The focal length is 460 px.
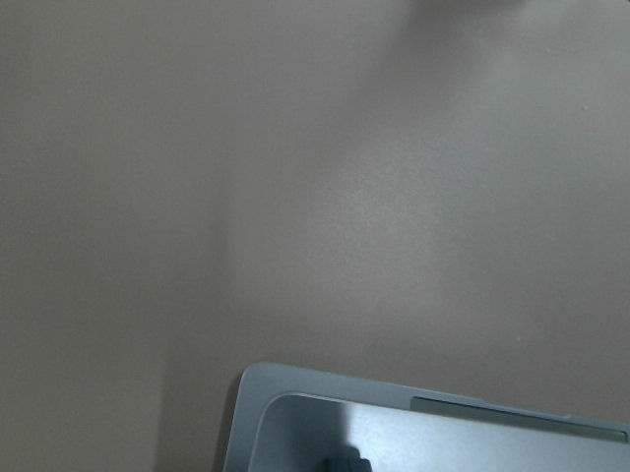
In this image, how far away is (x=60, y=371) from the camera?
0.199 m

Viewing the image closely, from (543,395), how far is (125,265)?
241mm

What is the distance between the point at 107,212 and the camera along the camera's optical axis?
22.3 centimetres

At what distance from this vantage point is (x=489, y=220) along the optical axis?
289 mm

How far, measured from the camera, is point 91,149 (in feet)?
0.751

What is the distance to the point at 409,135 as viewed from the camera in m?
0.289

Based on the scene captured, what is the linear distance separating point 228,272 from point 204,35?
0.462ft

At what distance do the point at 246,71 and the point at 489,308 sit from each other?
0.656 feet

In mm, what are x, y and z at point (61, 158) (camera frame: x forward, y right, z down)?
(224, -124, -39)

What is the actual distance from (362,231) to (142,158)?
124 millimetres

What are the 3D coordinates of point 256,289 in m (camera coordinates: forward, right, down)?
(0.234, -0.030, 0.026)

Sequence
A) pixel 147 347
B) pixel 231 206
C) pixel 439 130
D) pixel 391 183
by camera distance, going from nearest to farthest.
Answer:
1. pixel 147 347
2. pixel 231 206
3. pixel 391 183
4. pixel 439 130

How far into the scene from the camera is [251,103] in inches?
10.33

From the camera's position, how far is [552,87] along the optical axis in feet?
1.115

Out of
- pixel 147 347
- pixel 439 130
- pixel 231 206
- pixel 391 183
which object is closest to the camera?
pixel 147 347

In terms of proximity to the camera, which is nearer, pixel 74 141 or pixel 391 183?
pixel 74 141

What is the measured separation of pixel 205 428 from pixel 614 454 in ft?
0.757

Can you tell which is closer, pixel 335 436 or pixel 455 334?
pixel 335 436

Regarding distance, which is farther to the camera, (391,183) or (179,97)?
(391,183)

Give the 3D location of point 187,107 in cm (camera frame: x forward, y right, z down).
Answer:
(25.0, -7.0, -7.2)

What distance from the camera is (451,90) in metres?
0.310

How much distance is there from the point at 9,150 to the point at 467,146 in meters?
0.260

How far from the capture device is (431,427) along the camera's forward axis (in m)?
0.231
